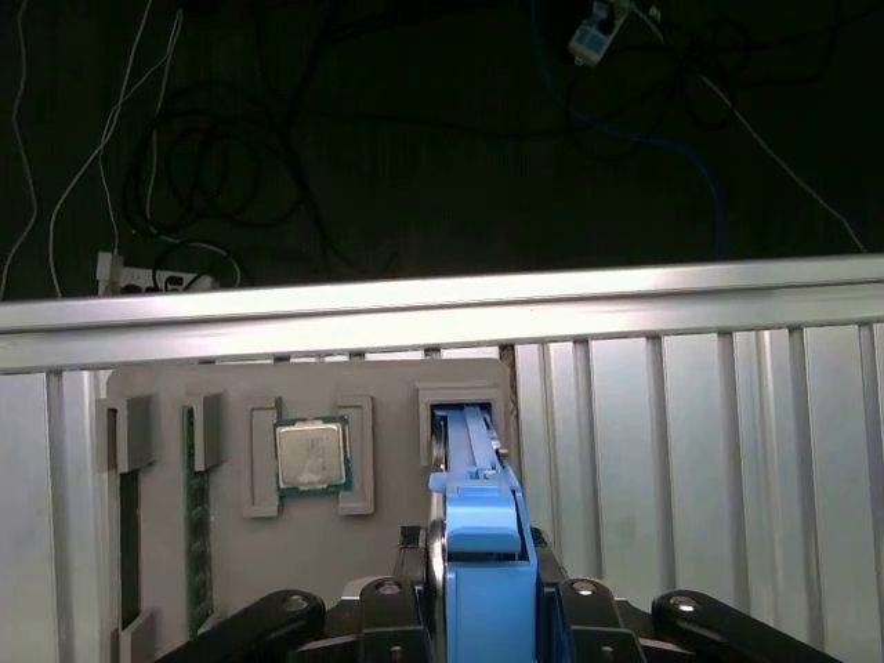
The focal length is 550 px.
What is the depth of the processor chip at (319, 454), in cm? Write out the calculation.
Physical size ≈ 3.5 cm
Opposite edges: (276, 456), (348, 453)
Apparent size = √((348 − 276)² + (456 − 453)²) = 72 px
Distance = focal length × physical size / apparent size = 550 × 3.5 / 72 = 26.7 cm
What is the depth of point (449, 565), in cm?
12.4
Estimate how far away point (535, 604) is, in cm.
12.2
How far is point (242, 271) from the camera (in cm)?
111.6
